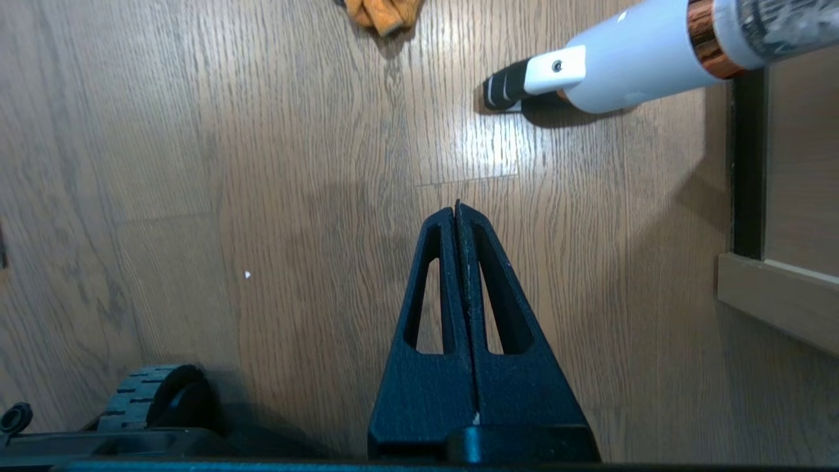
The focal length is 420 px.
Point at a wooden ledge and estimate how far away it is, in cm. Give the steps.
Location: (773, 295)
Opposite edges: (773, 325), (789, 264)
Size in pixels = sqrt((789 - 773)^2 + (325 - 264)^2) = 63 px
True size: about 6.7 cm
Depth = focal length * true size / size in pixels = 420 * 6.7 / 63 = 44.7 cm
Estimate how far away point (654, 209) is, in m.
0.511
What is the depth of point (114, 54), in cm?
49.5
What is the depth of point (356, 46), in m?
0.488
